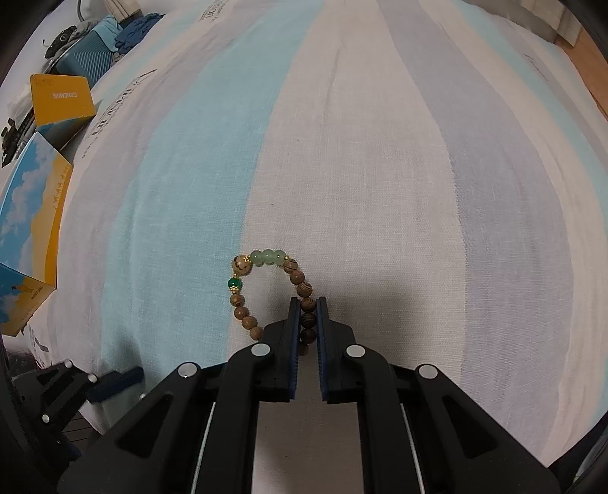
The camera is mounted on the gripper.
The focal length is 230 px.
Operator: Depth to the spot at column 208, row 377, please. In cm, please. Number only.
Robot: 6.8
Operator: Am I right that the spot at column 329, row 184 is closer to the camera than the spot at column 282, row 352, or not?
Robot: No
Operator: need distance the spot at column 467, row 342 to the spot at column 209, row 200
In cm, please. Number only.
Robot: 20.4
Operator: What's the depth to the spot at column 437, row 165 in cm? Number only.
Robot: 15.3
